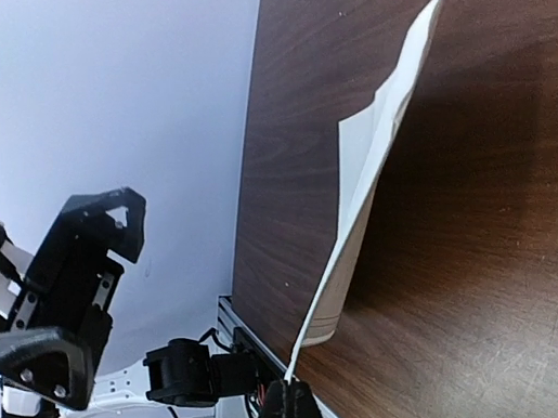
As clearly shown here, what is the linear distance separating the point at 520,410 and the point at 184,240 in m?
0.572

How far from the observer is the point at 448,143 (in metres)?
0.229

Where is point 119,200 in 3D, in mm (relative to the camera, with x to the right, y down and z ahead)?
(-97, -5, 209)

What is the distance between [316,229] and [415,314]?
0.511ft

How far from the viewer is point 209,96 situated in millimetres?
638

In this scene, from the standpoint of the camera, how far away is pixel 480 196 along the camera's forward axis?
0.203 m

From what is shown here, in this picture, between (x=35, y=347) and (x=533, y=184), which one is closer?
(x=35, y=347)

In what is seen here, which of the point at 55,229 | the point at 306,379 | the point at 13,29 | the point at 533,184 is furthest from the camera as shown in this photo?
the point at 13,29

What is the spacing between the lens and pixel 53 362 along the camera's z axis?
6.58 inches

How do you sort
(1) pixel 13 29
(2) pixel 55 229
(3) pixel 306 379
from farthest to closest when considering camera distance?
(1) pixel 13 29
(3) pixel 306 379
(2) pixel 55 229

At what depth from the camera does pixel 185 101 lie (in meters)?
0.621

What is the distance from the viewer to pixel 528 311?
166mm

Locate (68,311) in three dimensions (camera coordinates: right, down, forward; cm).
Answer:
(-14.0, 6.9, 21.2)

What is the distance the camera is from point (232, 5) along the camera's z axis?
64.0 centimetres

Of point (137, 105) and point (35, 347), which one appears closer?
point (35, 347)

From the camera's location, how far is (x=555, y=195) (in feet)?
0.514

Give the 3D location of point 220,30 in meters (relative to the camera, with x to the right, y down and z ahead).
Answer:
(-0.111, -0.336, 0.635)

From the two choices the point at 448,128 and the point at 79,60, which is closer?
the point at 448,128

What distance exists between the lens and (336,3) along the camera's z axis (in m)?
0.363

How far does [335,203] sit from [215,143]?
1.179 ft

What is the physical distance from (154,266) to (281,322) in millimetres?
286

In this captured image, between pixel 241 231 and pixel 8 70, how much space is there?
0.499 meters

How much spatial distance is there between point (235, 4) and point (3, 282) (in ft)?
2.102
